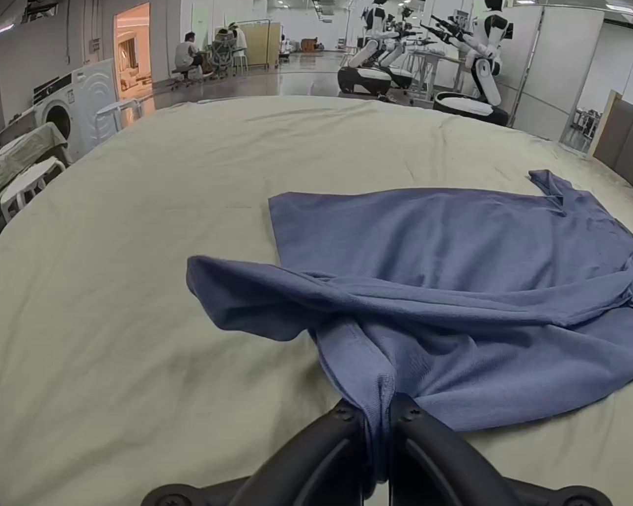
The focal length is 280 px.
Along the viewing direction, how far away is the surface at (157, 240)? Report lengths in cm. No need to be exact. Looks like 28 cm.
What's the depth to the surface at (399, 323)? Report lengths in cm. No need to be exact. 16 cm from the camera.
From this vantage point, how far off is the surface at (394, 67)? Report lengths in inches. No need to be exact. Estimated at 168 in.
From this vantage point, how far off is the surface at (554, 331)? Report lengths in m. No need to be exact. The camera is 0.15 m from the surface at (554, 331).
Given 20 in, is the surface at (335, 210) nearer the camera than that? yep
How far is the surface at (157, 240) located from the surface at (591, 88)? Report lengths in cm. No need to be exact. Roughly 338 cm in a straight line.
